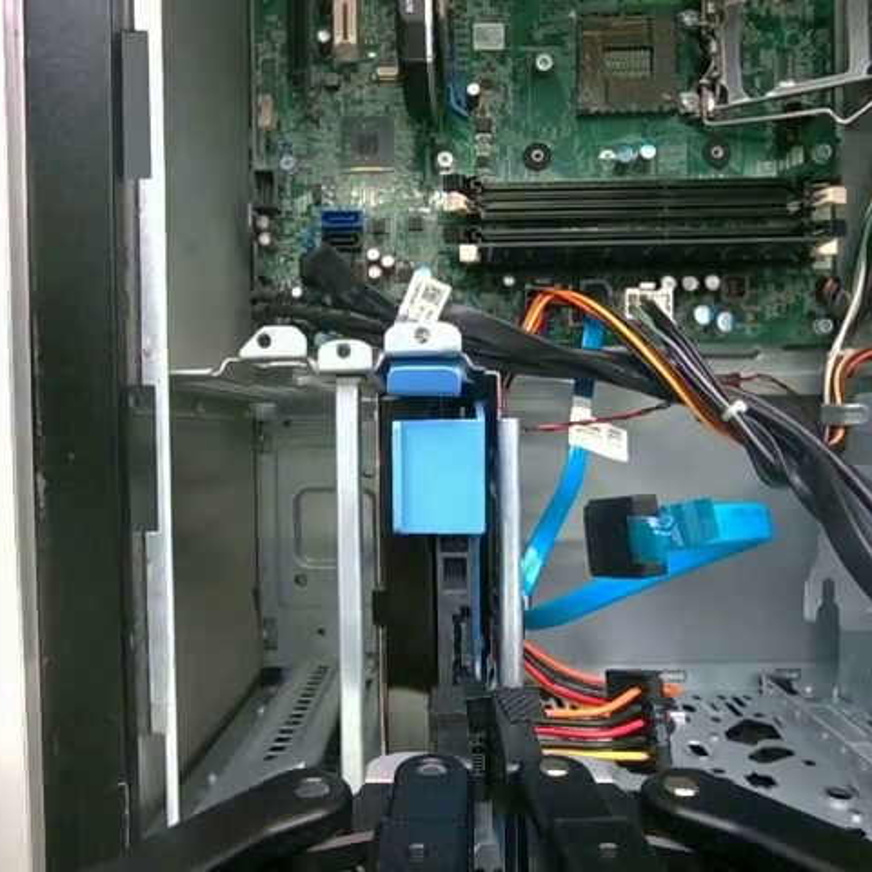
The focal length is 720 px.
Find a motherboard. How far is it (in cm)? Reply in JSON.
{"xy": [507, 146], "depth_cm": 30.1}
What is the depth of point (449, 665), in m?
0.169
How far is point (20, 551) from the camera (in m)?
0.331
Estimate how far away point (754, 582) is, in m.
0.319
